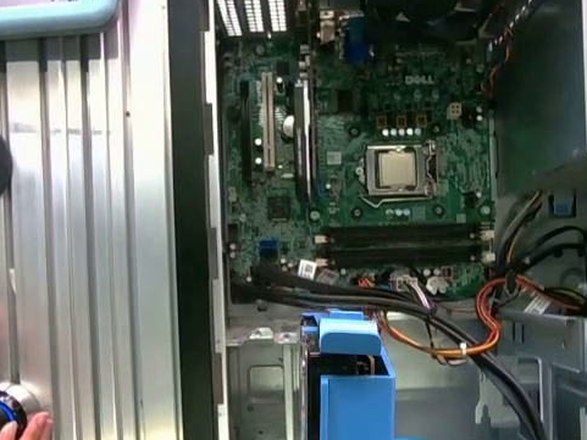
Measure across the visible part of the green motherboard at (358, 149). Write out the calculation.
Physical size ≈ 19.7 cm
Edge pixels: (358, 61), (358, 276)
Size in pixels = 276 − 61 = 215 px
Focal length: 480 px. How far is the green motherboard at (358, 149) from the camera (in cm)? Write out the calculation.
Depth = focal length × physical size / size in pixels = 480 × 19.7 / 215 = 44.0 cm
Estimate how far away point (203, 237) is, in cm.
28.9
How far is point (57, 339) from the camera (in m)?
0.46
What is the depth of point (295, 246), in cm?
44.0
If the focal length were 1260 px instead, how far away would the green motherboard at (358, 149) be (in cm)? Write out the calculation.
Depth = focal length × physical size / size in pixels = 1260 × 19.7 / 215 = 115.5 cm
